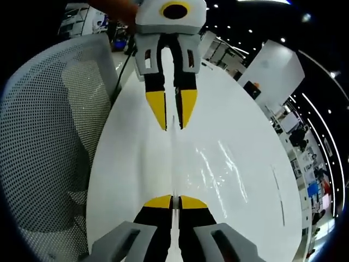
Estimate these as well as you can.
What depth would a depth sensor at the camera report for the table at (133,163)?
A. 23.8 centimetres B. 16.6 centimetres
B
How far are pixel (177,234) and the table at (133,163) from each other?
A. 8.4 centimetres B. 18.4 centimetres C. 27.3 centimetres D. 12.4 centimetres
D
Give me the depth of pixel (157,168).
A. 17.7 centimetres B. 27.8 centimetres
A
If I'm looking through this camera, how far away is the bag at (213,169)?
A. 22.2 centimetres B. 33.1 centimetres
A
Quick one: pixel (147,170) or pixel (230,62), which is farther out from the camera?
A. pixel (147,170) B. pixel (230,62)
B
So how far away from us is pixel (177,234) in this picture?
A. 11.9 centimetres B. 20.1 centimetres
A
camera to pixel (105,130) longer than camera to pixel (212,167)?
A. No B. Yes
A
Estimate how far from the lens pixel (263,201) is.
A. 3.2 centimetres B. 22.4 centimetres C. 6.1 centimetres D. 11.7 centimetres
B
